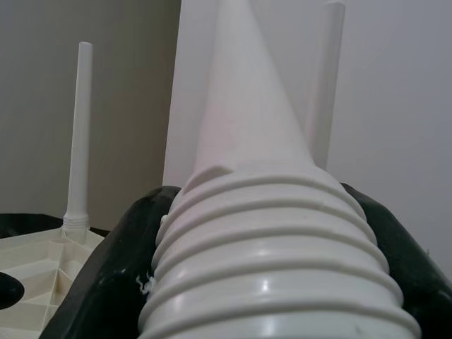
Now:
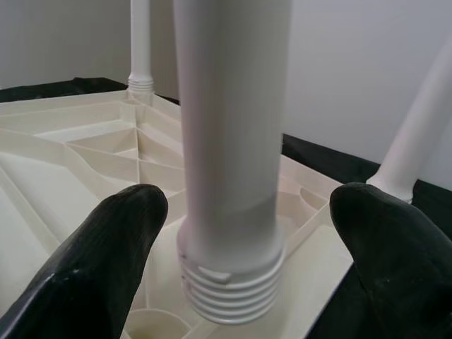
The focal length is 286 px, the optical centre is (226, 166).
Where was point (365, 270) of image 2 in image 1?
on the gripper
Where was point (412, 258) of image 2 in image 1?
on the gripper
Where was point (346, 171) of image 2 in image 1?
hidden
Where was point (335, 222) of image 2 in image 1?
on the gripper
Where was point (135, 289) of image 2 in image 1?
on the gripper
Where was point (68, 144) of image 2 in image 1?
out of view
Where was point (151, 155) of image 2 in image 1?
hidden
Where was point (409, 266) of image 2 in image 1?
on the gripper
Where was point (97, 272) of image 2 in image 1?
on the gripper
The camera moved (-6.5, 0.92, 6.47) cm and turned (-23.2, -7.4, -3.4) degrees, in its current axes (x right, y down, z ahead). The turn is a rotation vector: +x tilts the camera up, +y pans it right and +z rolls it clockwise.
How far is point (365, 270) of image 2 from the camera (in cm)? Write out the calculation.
Same point in image 1: it moves with the camera, so can't triangulate
Depth ≈ 7.9 cm
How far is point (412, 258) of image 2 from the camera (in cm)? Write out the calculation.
Same point in image 1: it moves with the camera, so can't triangulate
Depth ≈ 6.4 cm
